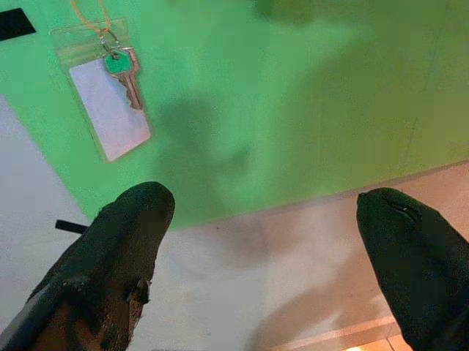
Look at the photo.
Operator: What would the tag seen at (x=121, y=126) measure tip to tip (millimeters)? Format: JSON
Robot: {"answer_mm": 77}
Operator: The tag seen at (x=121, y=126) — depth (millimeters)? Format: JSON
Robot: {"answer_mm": 248}
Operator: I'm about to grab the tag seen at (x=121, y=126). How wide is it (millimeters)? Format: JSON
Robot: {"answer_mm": 33}
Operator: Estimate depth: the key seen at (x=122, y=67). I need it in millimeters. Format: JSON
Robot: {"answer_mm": 228}
